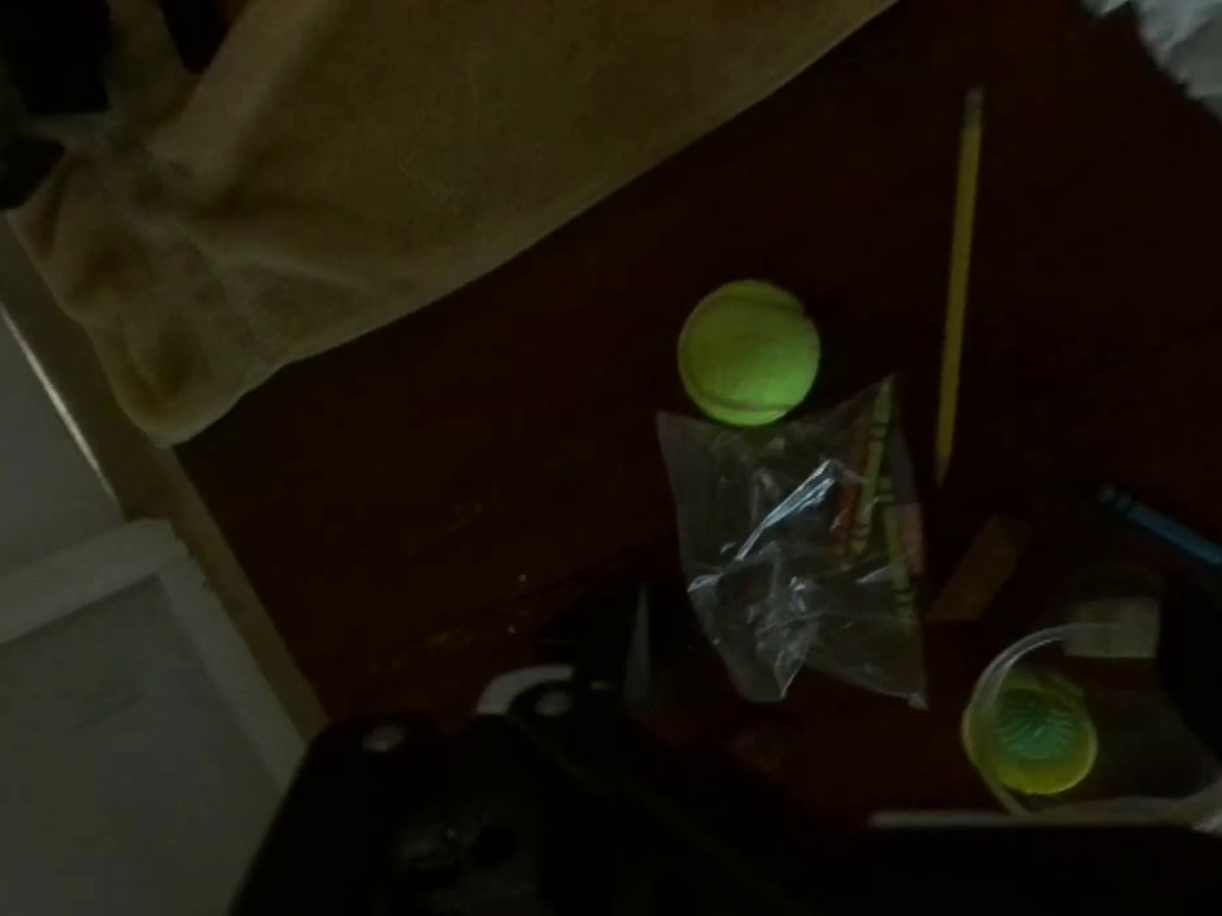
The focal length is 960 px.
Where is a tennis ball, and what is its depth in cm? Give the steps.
Position in the image: (748, 352)
Endpoints: (749, 280), (749, 426)
Size in the image = 426 - 280 = 146 px
Real size ≈ 6.3 cm
Distance from the camera = focal length * real size / size in the image = 960 * 6.3 / 146 = 41.4 cm
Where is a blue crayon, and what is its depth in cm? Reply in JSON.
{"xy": [1180, 535], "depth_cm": 41.5}
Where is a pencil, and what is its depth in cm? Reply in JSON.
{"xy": [959, 289], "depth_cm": 42.0}
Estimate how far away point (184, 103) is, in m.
0.53
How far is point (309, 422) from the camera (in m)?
0.61
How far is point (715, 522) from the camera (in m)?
0.50
